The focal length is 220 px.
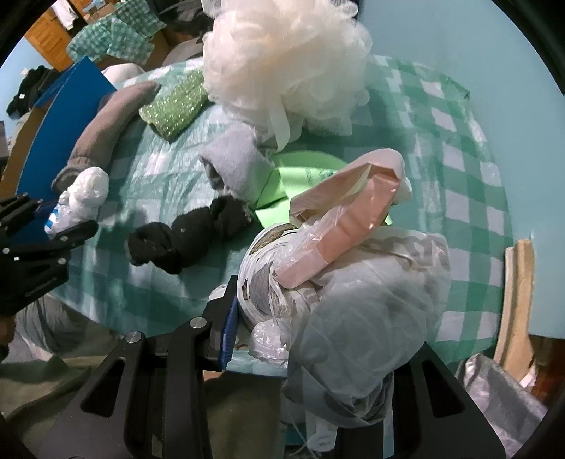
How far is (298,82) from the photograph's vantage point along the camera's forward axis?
115 mm

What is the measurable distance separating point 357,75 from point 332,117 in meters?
0.042

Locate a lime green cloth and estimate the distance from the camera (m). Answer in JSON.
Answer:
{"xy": [283, 187], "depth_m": 0.167}

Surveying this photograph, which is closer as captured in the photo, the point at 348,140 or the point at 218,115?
the point at 348,140

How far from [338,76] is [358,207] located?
4.52 inches

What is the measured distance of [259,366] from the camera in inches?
6.18

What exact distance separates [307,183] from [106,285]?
24.0 cm

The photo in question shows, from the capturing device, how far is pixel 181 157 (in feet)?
0.688

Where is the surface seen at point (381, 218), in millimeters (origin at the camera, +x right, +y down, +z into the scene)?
(35, -3, 64)

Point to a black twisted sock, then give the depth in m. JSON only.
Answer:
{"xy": [191, 235], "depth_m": 0.153}

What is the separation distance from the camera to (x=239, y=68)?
10.9 centimetres

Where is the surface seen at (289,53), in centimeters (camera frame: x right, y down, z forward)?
(1.0, -10.4, 9.9)

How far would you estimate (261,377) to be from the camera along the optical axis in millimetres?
161

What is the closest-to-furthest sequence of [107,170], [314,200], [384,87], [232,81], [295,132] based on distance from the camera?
[314,200]
[232,81]
[295,132]
[384,87]
[107,170]

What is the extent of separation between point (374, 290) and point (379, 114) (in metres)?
0.214

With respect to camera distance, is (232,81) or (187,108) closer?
(232,81)

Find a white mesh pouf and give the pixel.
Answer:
(283, 64)

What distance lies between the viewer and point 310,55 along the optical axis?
0.100 m

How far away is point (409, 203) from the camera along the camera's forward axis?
0.172 m

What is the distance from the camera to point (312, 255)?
7.6 cm
